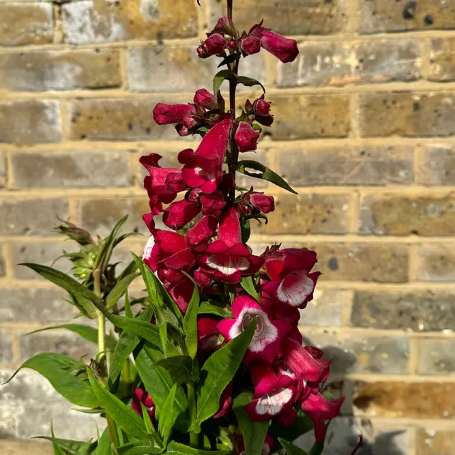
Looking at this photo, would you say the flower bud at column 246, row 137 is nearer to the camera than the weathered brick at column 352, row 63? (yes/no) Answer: Yes
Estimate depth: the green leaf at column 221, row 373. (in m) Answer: 0.707
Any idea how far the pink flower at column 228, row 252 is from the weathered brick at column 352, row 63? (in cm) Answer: 64.3
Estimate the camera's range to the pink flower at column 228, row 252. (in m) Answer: 0.670
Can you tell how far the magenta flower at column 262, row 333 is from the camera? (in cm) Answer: 72.4
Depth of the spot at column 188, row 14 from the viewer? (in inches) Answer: 47.6
